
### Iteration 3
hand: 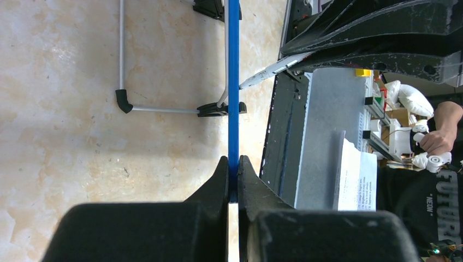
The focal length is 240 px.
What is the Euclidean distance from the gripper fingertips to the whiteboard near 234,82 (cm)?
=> ~5.0 cm

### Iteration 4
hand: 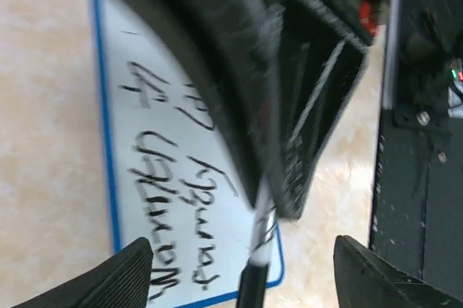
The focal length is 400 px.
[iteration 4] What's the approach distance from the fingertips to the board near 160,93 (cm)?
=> ~18.3 cm
